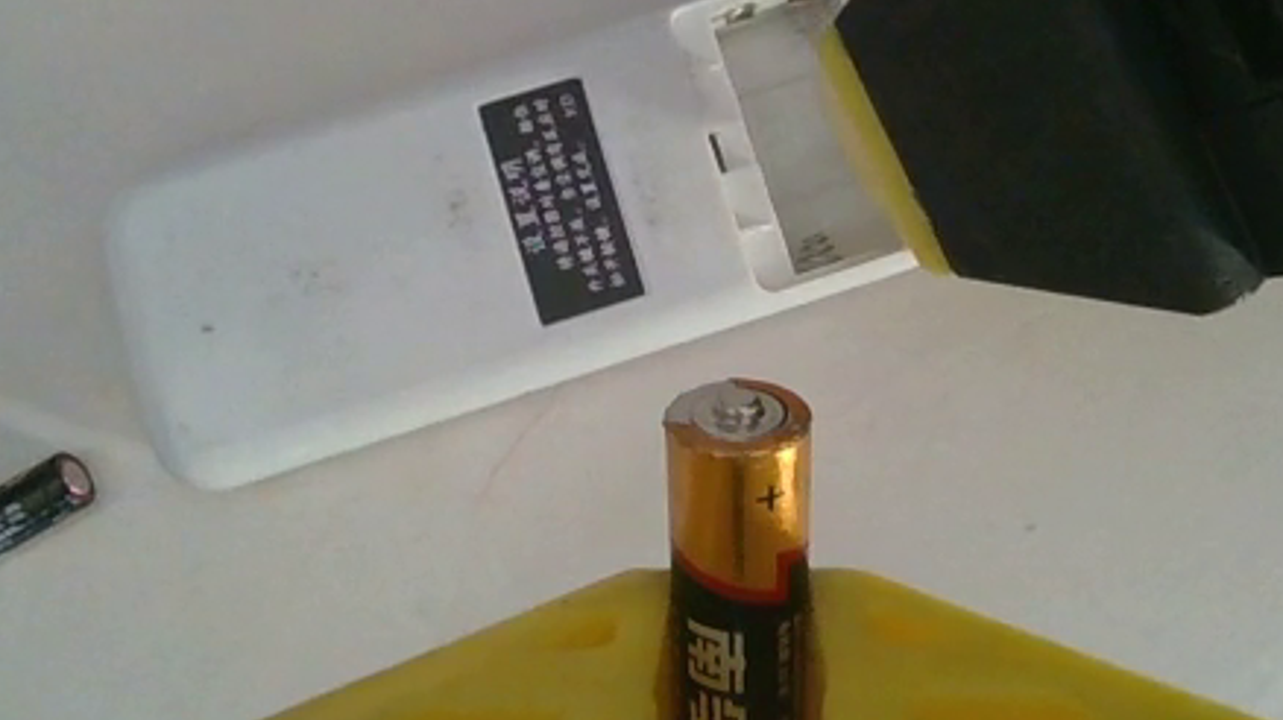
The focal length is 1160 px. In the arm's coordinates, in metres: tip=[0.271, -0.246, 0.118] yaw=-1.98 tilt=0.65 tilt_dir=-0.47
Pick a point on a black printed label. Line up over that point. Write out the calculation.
Black printed label: pixel (540, 136)
Where the gripper would land: (741, 628)
Error right in the image ≈ -0.027 m
Error up in the image ≈ 0.063 m
Image right, in the arm's axes = (cos(yaw), sin(yaw)) = (cos(-1.98), sin(-1.98)) = (-0.398, -0.917)
Image up, in the arm's axes = (-sin(yaw), cos(yaw)) = (0.917, -0.398)
Move = error right × image right + error up × image up = -0.027 × (-0.398, -0.917) + 0.063 × (0.917, -0.398) = (0.069, 0.000) m
Goal = tip + move = (0.271, -0.246) + (0.069, 0.000) = (0.340, -0.246) m
Length of the move = √(0.069² + 0.000²) = 0.069 m
Already lined up (within 0.02 m)? 0.069 ≥ 0.02, so no
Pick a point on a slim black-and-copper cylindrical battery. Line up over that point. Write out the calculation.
Slim black-and-copper cylindrical battery: pixel (39, 496)
Where the gripper would land: (741, 628)
Error right in the image ≈ -0.108 m
Error up in the image ≈ 0.008 m
Image right, in the arm's axes = (cos(yaw), sin(yaw)) = (cos(-1.98), sin(-1.98)) = (-0.398, -0.917)
Image up, in the arm's axes = (-sin(yaw), cos(yaw)) = (0.917, -0.398)
Move = error right × image right + error up × image up = -0.108 × (-0.398, -0.917) + 0.008 × (0.917, -0.398) = (0.050, 0.096) m
Goal = tip + move = (0.271, -0.246) + (0.050, 0.096) = (0.321, -0.150) m
Length of the move = √(0.050² + 0.096²) = 0.108 m
Already lined up (within 0.02 m)? 0.108 ≥ 0.02, so no
